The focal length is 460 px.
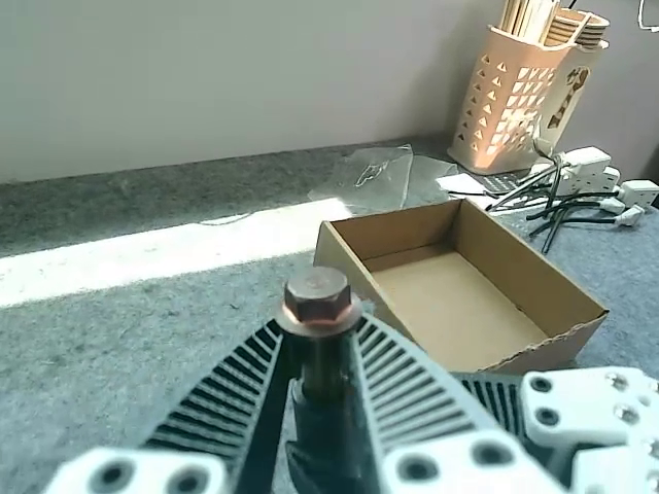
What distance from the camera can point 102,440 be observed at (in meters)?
0.246

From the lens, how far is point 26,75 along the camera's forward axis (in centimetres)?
37.4

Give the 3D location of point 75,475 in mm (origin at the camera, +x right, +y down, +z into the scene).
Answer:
(-39, 35, 71)

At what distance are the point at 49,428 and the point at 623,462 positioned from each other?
262 mm

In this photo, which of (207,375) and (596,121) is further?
(596,121)

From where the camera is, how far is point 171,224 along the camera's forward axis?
1.319ft

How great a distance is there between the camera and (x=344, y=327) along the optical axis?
0.108 m

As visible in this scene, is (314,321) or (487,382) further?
(487,382)

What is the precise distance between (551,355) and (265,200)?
0.284 m

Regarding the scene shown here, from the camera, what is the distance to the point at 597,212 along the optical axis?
547 mm

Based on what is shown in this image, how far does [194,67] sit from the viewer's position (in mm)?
438

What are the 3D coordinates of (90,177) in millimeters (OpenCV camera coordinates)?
(-227, -65, 441)

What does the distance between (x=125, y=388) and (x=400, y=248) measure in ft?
0.808

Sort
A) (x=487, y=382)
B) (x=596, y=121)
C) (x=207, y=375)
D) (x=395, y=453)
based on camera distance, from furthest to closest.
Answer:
(x=596, y=121)
(x=487, y=382)
(x=207, y=375)
(x=395, y=453)

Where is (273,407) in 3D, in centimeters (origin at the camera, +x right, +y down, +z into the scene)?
(-1.2, 3.6, 10.4)

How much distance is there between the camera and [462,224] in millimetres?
420

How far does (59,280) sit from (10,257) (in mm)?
45

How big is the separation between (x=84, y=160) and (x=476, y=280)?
0.375 m

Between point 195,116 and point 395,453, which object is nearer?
point 395,453

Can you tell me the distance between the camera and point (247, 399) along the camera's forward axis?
97mm

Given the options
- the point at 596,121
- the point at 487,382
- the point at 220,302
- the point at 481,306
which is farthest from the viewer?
the point at 596,121

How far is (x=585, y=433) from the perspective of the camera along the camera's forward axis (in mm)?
109

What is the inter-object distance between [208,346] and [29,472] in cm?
11.3
